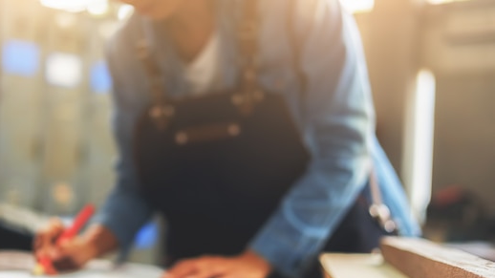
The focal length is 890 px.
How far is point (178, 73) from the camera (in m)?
1.40
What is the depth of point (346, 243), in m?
1.40
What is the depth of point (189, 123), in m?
1.37
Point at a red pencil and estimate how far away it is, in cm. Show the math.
Position in the image: (63, 237)
Endpoints: (38, 273), (92, 204)
Apparent size = √((92 − 38)² + (273 − 204)²) = 88 px
Real size ≈ 14.5 cm
Depth = focal length × real size / apparent size = 890 × 14.5 / 88 = 146.6 cm
